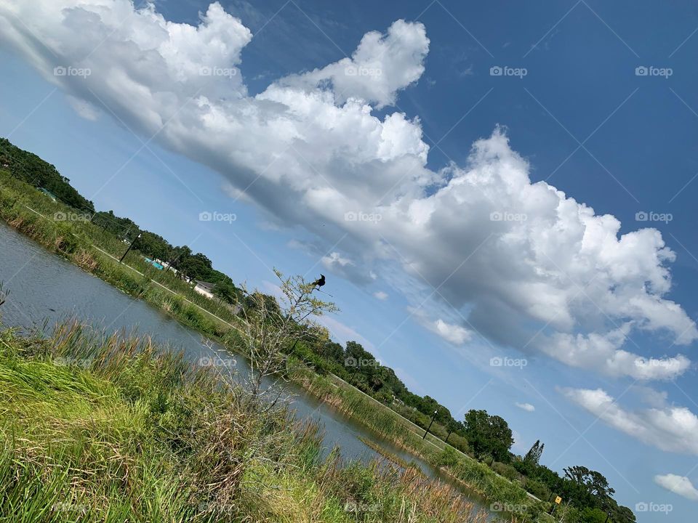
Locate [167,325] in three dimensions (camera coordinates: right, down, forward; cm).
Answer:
(-1096, 385, 2655)

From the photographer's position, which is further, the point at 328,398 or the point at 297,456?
the point at 328,398

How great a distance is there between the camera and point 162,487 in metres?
5.26

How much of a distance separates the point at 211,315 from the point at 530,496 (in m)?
35.4

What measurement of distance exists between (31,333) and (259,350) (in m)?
6.24

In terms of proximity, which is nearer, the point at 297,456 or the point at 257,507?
the point at 257,507

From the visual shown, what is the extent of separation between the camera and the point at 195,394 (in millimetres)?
7188

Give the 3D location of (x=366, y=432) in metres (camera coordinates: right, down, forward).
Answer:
(1.25, 12.57, 32.25)

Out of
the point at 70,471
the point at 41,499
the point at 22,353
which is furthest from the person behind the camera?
the point at 22,353

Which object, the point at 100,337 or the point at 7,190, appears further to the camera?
the point at 7,190

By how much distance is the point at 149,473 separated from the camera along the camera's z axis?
574 cm

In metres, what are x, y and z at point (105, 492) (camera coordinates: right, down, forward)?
(-2.92, 2.77, 5.25)

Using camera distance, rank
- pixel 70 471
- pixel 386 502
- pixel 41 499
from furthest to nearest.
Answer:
pixel 386 502 → pixel 70 471 → pixel 41 499

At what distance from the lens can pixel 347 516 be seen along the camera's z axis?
32.3 feet

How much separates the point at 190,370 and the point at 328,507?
21.7 ft

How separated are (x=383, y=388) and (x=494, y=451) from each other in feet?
63.0

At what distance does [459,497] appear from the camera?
558 inches

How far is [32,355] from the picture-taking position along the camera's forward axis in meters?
9.07

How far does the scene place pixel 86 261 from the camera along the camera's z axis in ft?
97.1

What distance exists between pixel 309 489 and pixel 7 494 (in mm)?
5328

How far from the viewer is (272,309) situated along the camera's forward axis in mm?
7648

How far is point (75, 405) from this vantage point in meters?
6.98

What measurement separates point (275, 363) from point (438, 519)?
7588 mm
